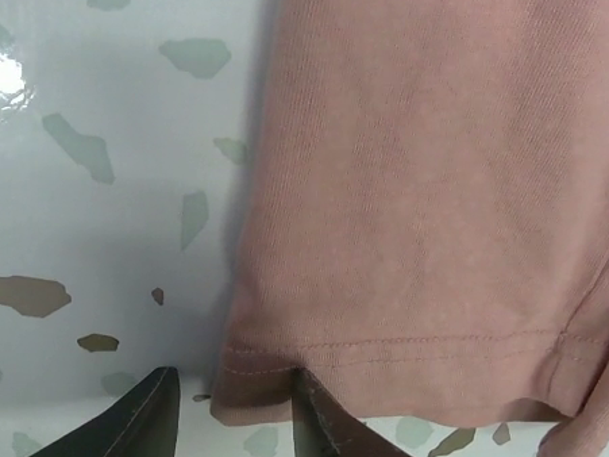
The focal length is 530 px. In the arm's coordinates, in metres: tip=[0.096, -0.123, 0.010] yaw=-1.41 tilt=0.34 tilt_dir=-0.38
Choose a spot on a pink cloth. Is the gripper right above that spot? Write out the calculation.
Pink cloth: at (462, 253)
Going straight down, the gripper lands at: (233, 379)
Error right in the picture ~ 0.064 m
Error up in the picture ~ 0.033 m
Picture right, in the arm's axes = (cos(yaw), sin(yaw)) = (cos(-1.41), sin(-1.41)) = (0.160, -0.987)
Picture up, in the arm's axes = (-sin(yaw), cos(yaw)) = (0.987, 0.160)
Move = error right * picture right + error up * picture up = 0.064 * (0.160, -0.987) + 0.033 * (0.987, 0.160) = (0.043, -0.058) m
Target = tip + move = (0.096, -0.123) + (0.043, -0.058) = (0.139, -0.181) m
Length of the move = sqrt(0.043**2 + (-0.058)**2) = 0.072 m
Lined up (within 0.02 m)? 0.072 >= 0.02, so no
